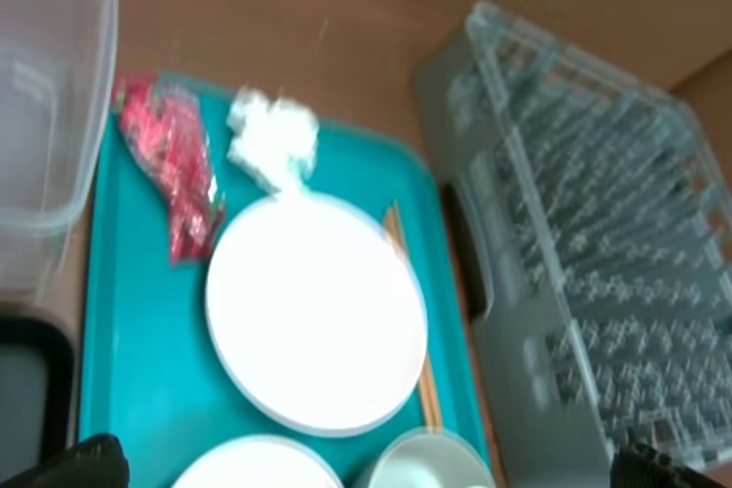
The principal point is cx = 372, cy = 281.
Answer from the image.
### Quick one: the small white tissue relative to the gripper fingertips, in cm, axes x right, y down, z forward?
[-7.7, -14.2, 31.1]

